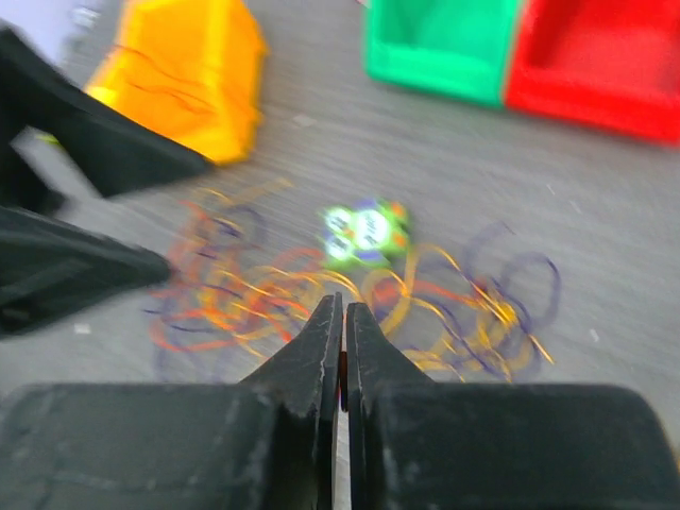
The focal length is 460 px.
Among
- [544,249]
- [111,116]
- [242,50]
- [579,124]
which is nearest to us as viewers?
[111,116]

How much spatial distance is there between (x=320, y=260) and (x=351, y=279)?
34 mm

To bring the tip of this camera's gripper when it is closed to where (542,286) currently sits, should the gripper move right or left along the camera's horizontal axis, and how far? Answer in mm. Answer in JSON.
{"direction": "right", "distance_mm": 138}

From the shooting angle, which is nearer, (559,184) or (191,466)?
(191,466)

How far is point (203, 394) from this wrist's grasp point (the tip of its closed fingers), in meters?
0.116

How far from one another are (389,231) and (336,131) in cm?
12.8

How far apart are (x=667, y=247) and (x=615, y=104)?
0.099 metres

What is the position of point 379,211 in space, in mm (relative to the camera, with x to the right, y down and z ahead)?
(31, -33, 356)

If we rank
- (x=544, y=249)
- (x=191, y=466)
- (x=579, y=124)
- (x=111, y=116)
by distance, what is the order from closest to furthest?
1. (x=191, y=466)
2. (x=111, y=116)
3. (x=544, y=249)
4. (x=579, y=124)

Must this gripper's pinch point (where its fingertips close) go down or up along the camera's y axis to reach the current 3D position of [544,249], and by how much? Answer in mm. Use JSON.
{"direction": "up", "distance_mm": 21}

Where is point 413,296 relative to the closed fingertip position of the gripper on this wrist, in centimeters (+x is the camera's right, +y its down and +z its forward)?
(5.4, 1.4, 19.3)

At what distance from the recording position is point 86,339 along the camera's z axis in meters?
0.448

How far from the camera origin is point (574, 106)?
0.309 meters

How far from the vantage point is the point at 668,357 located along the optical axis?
0.270 m

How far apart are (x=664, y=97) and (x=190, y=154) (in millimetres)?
291

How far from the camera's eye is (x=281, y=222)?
41.0cm

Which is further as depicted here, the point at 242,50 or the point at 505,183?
the point at 242,50

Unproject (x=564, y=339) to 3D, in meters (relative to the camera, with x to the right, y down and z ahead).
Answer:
(0.147, 0.055, 0.294)

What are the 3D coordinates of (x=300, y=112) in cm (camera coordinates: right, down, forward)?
(-3.8, -13.9, 44.7)

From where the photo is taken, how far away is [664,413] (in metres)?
0.261

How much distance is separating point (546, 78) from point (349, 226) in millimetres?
176

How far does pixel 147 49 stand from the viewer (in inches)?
18.75

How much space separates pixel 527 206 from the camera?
33.3 cm

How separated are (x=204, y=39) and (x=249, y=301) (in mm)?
306

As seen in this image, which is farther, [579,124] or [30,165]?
[579,124]

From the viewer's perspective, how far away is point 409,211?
0.367m

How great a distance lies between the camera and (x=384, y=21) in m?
0.372
